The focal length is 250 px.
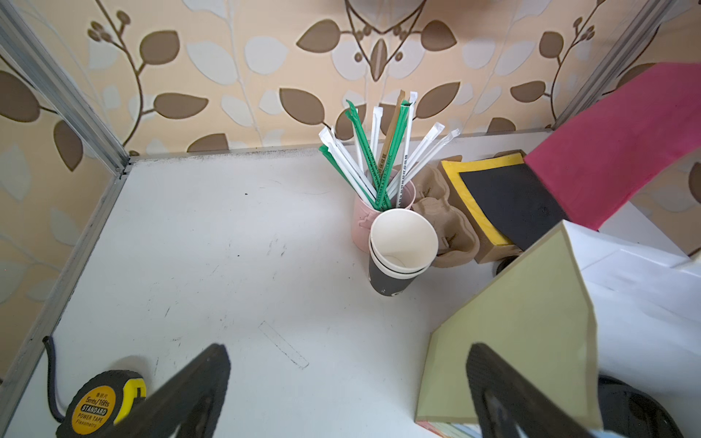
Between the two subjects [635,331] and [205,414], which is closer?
[205,414]

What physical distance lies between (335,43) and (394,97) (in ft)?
0.589

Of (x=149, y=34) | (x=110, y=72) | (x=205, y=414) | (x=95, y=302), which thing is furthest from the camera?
(x=110, y=72)

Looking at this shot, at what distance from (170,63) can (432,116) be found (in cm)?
58.6

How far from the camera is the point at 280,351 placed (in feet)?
1.135

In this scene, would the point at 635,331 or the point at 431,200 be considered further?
the point at 431,200

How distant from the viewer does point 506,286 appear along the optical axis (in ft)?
0.667

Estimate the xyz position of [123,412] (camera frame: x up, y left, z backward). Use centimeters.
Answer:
(-20.3, 25.4, -27.3)

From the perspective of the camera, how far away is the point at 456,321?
11.20 inches

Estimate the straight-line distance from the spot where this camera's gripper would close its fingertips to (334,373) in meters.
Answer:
0.282

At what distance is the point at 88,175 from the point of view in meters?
0.505

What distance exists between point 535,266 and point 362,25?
1.602 feet

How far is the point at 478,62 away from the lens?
1.834ft

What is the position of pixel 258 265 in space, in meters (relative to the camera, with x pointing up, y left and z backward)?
(-0.073, 0.157, -0.418)

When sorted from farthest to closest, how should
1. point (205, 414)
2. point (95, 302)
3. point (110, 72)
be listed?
point (110, 72) → point (95, 302) → point (205, 414)

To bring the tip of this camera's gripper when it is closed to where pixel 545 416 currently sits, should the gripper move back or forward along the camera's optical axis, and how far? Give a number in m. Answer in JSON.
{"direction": "back", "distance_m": 0.034}

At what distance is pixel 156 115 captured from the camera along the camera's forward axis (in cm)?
52.0

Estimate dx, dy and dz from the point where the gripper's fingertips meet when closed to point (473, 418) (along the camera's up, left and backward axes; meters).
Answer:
(-0.089, -0.094, -0.089)

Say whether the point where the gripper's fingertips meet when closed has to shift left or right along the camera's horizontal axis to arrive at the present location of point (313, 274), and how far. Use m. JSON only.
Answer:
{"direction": "left", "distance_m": 0.062}

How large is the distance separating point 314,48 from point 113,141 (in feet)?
1.577

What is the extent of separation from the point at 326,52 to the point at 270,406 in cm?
56.7

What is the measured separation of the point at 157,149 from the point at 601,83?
3.677ft

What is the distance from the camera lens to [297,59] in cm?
48.9

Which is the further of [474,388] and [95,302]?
[95,302]

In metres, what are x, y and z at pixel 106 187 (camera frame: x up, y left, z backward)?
(0.066, 0.543, -0.543)

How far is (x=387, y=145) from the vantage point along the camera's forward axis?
1.199ft

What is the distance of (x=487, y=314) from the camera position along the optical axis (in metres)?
0.218
